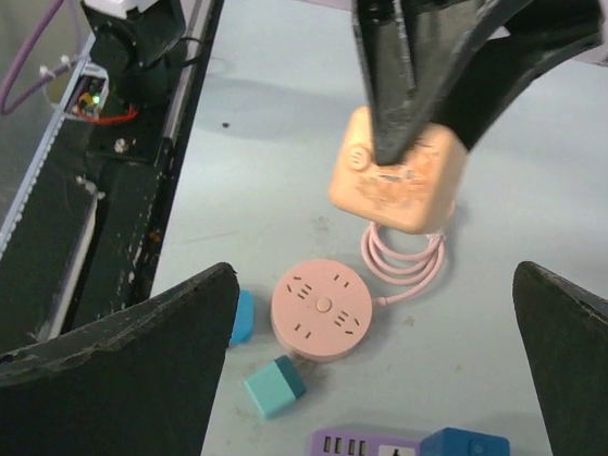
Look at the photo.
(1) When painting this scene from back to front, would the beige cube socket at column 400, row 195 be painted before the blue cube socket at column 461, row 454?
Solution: No.
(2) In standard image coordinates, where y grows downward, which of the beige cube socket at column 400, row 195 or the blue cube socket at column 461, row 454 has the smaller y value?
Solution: The beige cube socket.
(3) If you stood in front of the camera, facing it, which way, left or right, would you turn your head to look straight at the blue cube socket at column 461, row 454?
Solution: Left.
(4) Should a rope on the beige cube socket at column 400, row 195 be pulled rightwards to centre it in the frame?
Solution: No.
